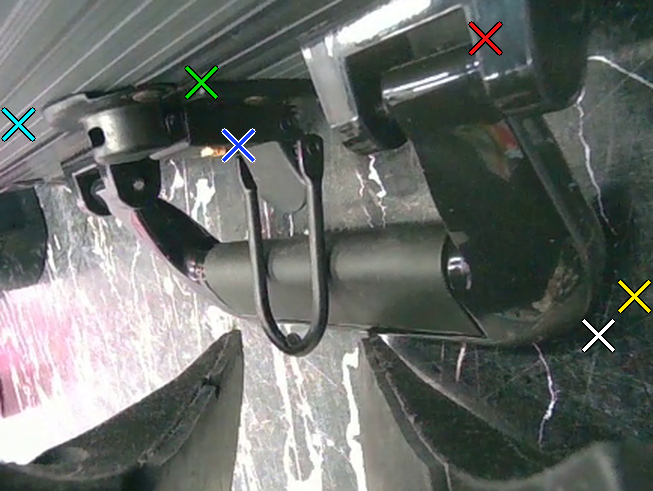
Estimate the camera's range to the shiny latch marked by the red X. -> 2.7 in.
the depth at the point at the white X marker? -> 4.4 in.
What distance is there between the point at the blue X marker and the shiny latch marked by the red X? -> 2.6 in.
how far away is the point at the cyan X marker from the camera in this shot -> 4.4 in.
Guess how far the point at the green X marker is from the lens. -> 4.1 in.
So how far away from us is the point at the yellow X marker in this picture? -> 4.1 in.
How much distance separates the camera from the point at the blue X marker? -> 4.8 in.
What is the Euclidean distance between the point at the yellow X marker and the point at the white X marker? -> 0.4 in.
